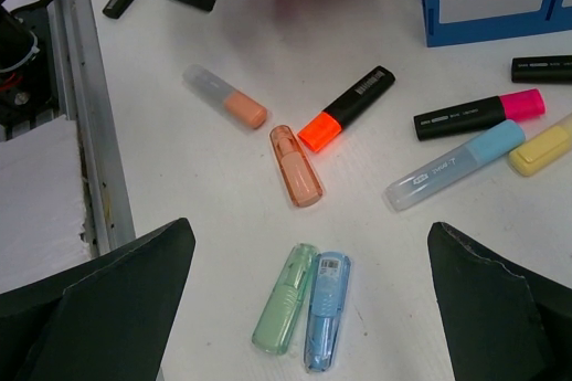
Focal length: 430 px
If every pixel's x were replaced by width minus x, which side would the blue cap at pixel column 496, row 141 land on, left or right?
Answer:
left
To grab the blue cap at pixel column 496, row 141 from the side while staying clear of the green cap at pixel column 286, row 298, approach from its right or left side, camera's view?
Answer:
right
If you crop this photo from the bottom edge upward, is the green cap at pixel column 286, row 298 the last of the two to be cut away, compared with the blue cap at pixel column 496, row 141?
Answer:
no
